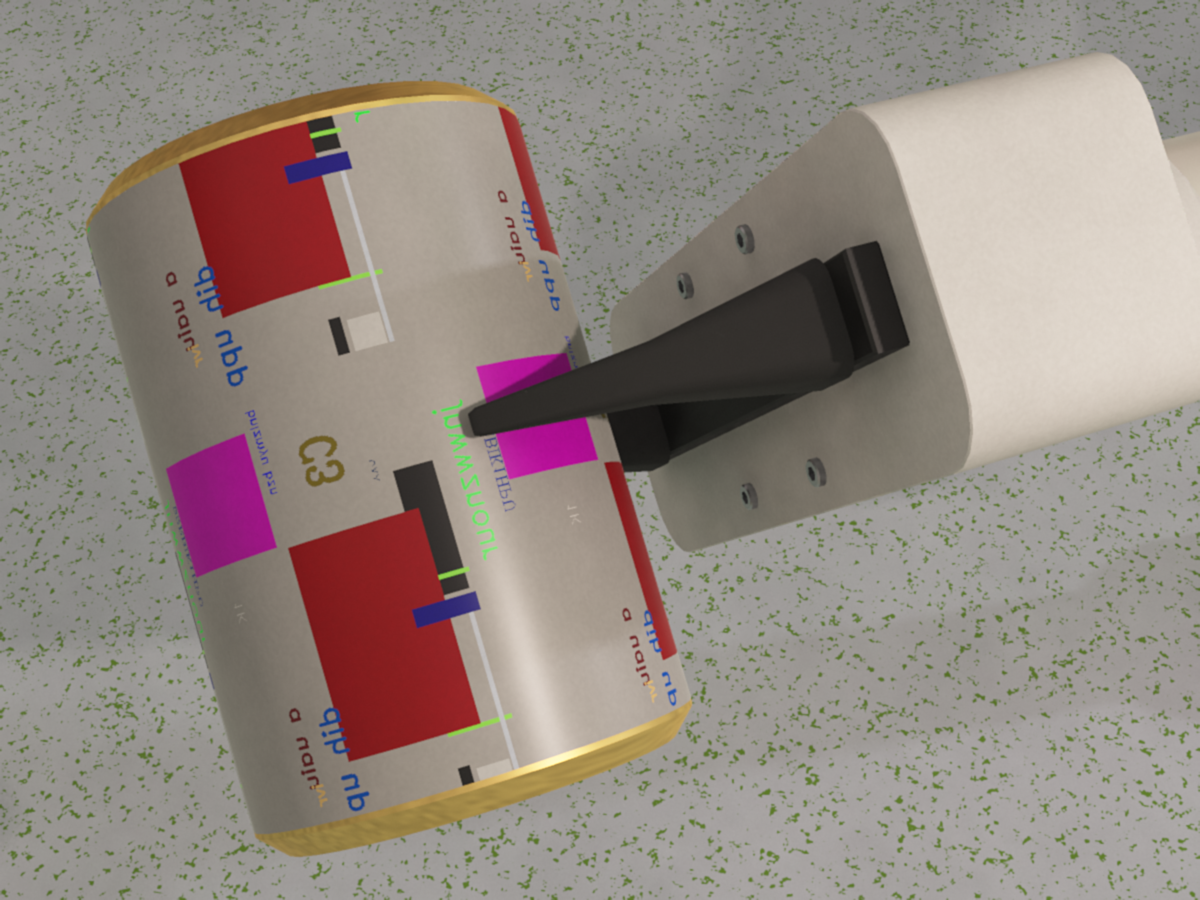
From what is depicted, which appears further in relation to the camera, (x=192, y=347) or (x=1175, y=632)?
(x=1175, y=632)

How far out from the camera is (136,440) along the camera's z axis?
692 millimetres

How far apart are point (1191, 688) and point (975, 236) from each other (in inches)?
14.96

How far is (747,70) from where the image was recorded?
32.81 inches

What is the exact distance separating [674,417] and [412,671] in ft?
0.331

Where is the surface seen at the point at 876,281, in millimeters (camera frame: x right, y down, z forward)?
(39, -24, 259)

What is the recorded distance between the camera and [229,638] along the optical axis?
275 millimetres

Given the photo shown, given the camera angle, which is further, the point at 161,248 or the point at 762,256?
the point at 762,256

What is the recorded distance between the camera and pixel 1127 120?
10.21 inches

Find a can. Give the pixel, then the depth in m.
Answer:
[362,473], 0.264 m

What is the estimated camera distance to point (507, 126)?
29.2 cm

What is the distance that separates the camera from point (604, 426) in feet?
0.961

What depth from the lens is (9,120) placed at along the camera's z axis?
83.9 cm

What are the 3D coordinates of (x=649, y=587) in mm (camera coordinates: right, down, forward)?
(8, 22, 289)

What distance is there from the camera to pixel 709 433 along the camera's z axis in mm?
330

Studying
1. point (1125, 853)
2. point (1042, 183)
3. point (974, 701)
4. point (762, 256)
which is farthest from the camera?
point (974, 701)

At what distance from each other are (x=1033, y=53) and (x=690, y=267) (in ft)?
1.798

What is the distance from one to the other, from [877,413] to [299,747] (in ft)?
0.328
